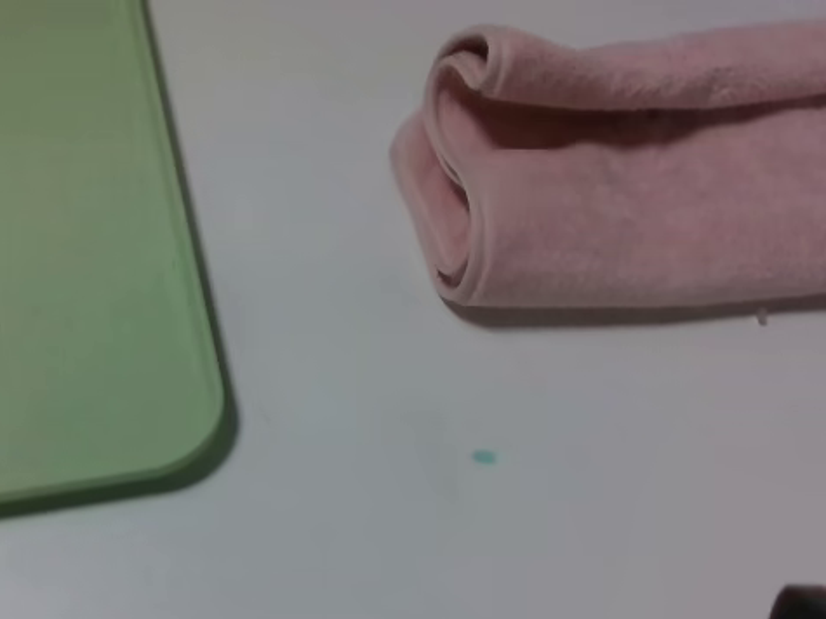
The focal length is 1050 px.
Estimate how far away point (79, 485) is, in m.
0.35
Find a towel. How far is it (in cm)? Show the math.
Location: (623, 174)
Edge pixels: (607, 47), (612, 306)
Apparent span = sqrt((612 - 607)^2 + (306 - 47)^2) = 259 px
Actual span ≈ 9.6 cm
Depth = focal length * actual span / apparent span = 1050 * 9.6 / 259 = 38.9 cm
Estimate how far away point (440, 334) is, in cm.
38.5
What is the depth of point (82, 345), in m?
0.37
